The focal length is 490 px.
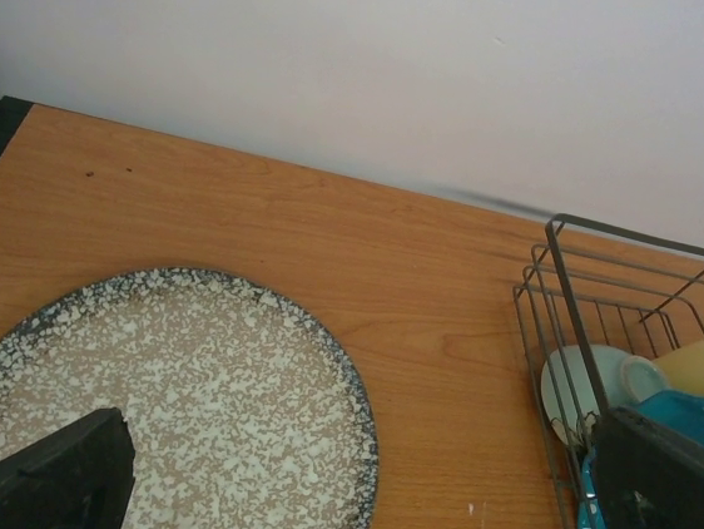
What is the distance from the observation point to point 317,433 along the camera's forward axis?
0.369 metres

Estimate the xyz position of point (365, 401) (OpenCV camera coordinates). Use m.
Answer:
(0.010, 0.106, 0.381)

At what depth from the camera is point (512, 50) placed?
450 millimetres

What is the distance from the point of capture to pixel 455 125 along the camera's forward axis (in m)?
0.517

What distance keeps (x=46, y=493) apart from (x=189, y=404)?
29.8 cm

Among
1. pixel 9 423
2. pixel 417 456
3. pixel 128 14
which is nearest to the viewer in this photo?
pixel 9 423

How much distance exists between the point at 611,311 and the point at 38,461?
0.610m

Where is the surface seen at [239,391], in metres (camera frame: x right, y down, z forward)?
(-0.084, 0.095, 0.368)

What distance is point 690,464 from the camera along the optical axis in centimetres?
6.8

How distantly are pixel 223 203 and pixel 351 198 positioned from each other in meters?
0.140

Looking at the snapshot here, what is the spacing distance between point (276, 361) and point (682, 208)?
55.4 centimetres

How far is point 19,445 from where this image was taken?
303 millimetres

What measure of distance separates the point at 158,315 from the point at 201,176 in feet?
0.552

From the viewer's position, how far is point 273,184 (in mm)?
515

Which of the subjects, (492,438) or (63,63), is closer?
(492,438)

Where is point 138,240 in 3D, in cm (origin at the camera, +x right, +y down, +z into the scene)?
(-18.6, -2.1, 42.5)

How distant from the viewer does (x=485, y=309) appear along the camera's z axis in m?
0.510

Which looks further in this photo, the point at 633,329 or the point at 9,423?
the point at 633,329

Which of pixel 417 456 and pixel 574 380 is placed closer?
pixel 417 456

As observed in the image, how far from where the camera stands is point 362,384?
0.387 m

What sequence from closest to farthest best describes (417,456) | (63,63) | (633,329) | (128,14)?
(417,456) < (128,14) < (63,63) < (633,329)

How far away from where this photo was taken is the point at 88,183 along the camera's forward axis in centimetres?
44.2

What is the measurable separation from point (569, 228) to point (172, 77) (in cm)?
51.0
